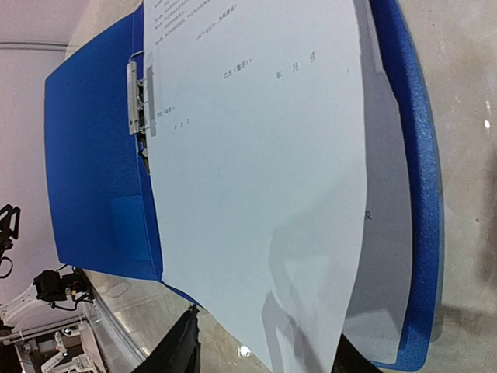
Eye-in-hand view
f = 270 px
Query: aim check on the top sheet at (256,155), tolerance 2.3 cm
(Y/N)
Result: N
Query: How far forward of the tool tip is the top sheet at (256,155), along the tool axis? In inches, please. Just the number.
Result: 3.0
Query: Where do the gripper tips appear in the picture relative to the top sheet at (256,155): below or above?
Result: below
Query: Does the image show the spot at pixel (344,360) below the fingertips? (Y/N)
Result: Y
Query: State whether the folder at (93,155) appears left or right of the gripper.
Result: left
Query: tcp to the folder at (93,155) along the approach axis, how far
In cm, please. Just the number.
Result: 21.3
